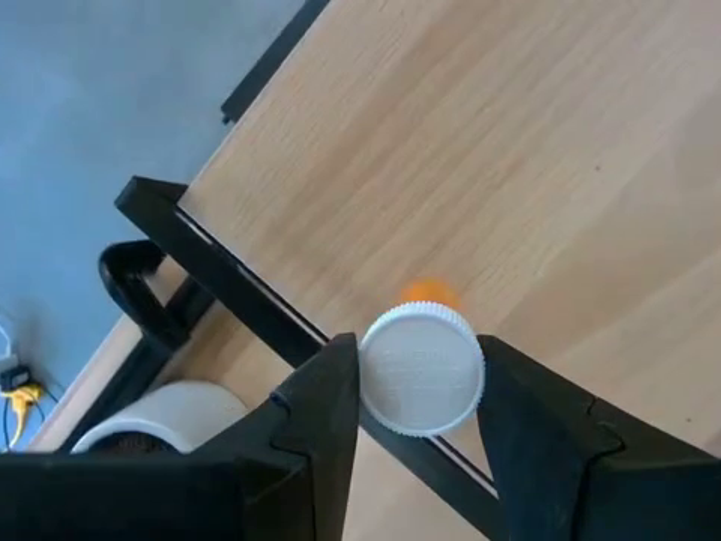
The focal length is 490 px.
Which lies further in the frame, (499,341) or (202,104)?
(202,104)

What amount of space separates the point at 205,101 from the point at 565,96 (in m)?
1.179

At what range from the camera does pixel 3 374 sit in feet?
4.432

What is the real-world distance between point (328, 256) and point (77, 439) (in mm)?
281

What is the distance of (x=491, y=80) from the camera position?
159 millimetres

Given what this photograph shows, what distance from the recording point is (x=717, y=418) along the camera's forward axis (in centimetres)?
15.7

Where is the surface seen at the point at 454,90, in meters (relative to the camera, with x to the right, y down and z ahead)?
(0.031, -0.060, 0.161)

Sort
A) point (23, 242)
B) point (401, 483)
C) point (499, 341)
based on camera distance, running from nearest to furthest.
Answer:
1. point (499, 341)
2. point (401, 483)
3. point (23, 242)

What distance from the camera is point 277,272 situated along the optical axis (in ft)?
0.574

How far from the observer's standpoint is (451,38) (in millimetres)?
160

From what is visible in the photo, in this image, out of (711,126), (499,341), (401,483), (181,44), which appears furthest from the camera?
(181,44)

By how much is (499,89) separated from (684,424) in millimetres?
129

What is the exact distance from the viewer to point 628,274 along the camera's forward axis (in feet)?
0.516

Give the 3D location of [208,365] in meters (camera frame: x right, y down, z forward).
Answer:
(-0.107, 0.067, 0.345)

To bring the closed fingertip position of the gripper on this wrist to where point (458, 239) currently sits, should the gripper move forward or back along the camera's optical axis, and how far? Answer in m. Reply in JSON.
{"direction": "forward", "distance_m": 0.056}

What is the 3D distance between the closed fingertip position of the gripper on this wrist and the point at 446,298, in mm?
61

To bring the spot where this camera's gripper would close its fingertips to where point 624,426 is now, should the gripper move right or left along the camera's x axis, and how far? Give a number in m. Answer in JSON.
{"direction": "right", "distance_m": 0.022}

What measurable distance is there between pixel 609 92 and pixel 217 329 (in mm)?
279

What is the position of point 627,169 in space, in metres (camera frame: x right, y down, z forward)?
(0.087, -0.033, 0.155)

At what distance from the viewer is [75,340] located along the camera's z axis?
1313mm

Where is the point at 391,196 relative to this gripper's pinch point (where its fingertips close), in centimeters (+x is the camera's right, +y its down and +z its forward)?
(-0.4, -4.5, 5.8)

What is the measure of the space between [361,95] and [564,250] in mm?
86

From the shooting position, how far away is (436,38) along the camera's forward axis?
6.32 inches

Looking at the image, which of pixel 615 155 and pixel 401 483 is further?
pixel 401 483

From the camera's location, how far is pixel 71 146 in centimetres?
126.7

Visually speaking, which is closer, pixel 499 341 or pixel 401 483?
pixel 499 341
